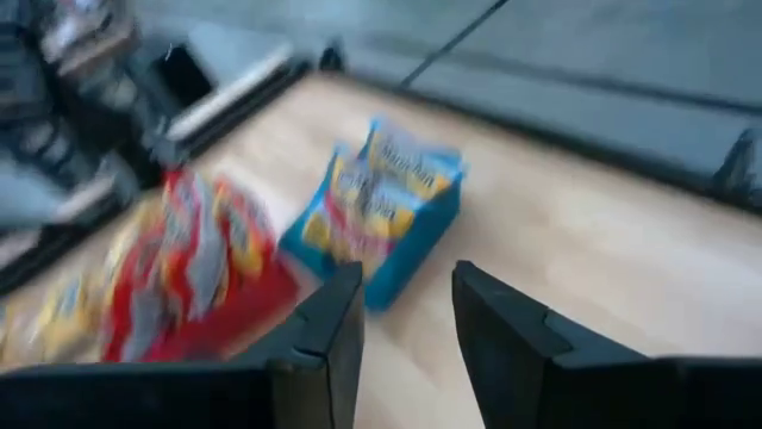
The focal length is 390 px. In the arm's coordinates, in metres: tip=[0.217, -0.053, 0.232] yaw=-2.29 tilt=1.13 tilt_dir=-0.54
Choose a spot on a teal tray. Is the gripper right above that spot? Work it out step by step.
Teal tray: pixel (416, 243)
Spot straight below the gripper: below the image
Gap right in the image ≈ -0.050 m
Gap up in the image ≈ 0.178 m
Image right, in the arm's axes = (cos(yaw), sin(yaw)) = (cos(-2.29), sin(-2.29)) = (-0.659, -0.752)
Image up, in the arm's axes = (-sin(yaw), cos(yaw)) = (0.752, -0.659)
Move = gap right * image right + gap up * image up = -0.050 * (-0.659, -0.752) + 0.178 * (0.752, -0.659) = (0.167, -0.080) m
New position = tip + move = (0.217, -0.053) + (0.167, -0.080) = (0.384, -0.133) m
Distance to move = sqrt(0.167^2 + (-0.080)^2) = 0.185 m
Lined up (within 0.02 m)? 0.185 >= 0.02, so no
